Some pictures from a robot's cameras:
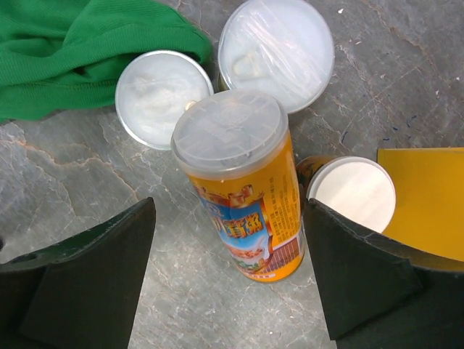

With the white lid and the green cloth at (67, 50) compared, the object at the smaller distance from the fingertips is the white lid.
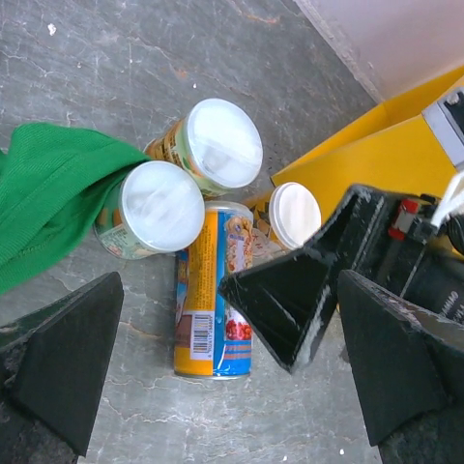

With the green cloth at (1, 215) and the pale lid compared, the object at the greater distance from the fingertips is the green cloth.
